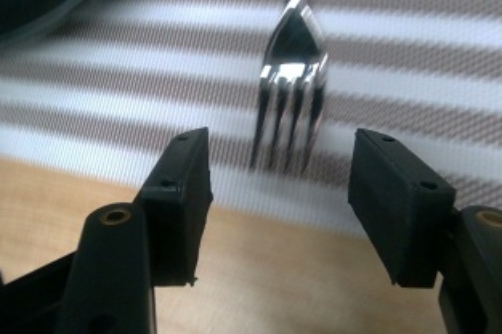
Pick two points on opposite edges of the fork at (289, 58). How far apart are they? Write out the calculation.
Actual size ≈ 2.3 cm
Endpoints: (265, 56), (324, 63)
Apparent size = √((324 - 265)² + (63 - 56)²) = 59 px
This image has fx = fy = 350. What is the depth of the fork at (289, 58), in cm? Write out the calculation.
Depth = focal length × actual size / apparent size = 350 × 2.3 / 59 = 13.6 cm
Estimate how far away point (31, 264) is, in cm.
14.6
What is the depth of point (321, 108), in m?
0.128
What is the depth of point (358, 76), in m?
0.127
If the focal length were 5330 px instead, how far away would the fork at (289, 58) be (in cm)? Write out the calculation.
Depth = focal length × actual size / apparent size = 5330 × 2.3 / 59 = 207.8 cm
